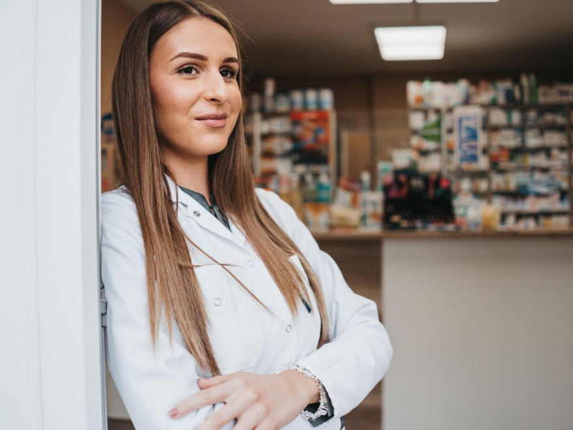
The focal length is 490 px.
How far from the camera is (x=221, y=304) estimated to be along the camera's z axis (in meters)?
0.81

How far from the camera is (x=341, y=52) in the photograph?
19.3 ft

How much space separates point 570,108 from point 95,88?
580 cm

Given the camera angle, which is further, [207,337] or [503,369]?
[503,369]

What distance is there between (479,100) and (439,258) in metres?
3.22

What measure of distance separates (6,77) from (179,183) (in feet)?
1.30

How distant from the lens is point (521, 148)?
213 inches

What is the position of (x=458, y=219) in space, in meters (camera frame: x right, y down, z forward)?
(1.14, 0.03, 3.22)

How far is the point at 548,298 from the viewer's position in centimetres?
273

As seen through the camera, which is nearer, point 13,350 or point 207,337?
point 13,350

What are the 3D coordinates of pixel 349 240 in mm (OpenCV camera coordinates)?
(391, 160, 3027)

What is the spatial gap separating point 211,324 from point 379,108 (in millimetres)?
6749

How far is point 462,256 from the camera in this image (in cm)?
284

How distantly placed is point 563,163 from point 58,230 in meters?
5.81

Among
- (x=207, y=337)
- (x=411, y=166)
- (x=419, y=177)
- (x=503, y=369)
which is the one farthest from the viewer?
(x=411, y=166)

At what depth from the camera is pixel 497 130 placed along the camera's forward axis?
5516mm

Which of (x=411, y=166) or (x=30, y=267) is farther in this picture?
(x=411, y=166)

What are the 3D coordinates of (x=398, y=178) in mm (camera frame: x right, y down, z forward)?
(792, -255, 3426)

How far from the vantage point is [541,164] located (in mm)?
5426

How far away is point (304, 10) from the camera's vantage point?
4203 mm

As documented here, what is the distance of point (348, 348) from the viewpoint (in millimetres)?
911

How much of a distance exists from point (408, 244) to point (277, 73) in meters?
4.79

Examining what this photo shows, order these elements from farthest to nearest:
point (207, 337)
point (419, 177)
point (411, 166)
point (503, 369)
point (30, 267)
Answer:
1. point (411, 166)
2. point (419, 177)
3. point (503, 369)
4. point (207, 337)
5. point (30, 267)
